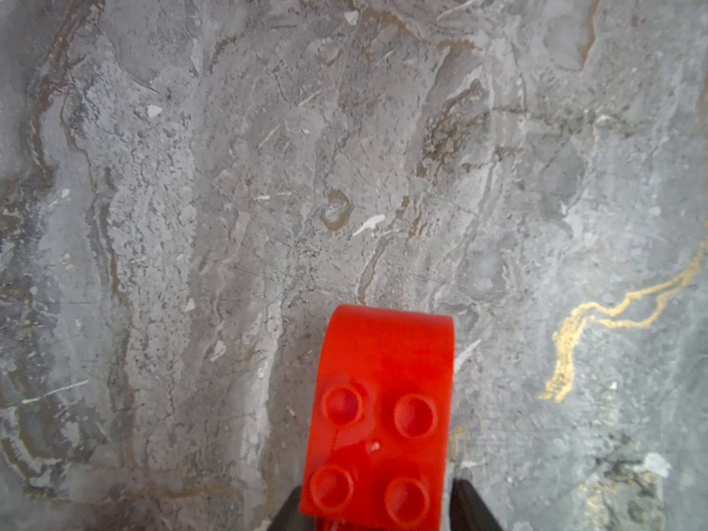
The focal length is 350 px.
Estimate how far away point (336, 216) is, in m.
0.125
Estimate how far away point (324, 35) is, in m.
0.136
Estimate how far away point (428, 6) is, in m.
0.134
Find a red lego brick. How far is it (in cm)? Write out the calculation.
Location: (379, 432)
Edges: (313, 412), (447, 428)
Size in the image = √((447 − 313)² + (428 − 412)²) = 135 px
True size ≈ 2.9 cm
Depth = focal length × true size ÷ size in the image = 350 × 2.9 ÷ 135 = 7.5 cm
